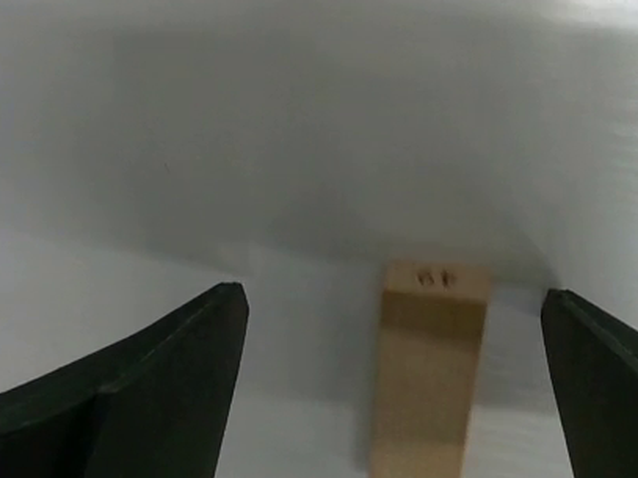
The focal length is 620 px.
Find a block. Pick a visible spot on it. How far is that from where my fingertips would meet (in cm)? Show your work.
Where the fingertips would meet: pixel (390, 301), depth ~ 14.9 cm
Block: pixel (433, 306), depth ~ 14.2 cm
Ahead = object depth - fingertip depth = 14.2 - 14.9 = -0.7 cm
Right of the fingertips ~ 1.0 cm
Down from the fingertips ~ 0.0 cm
Distance = sqrt(ahead**2 + right**2 + down**2) = sqrt((-0.7)**2 + 1.0**2 + 0.0**2) = 1.2 cm
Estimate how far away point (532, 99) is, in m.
0.131
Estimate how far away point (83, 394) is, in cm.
8.1
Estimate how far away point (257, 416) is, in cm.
17.8
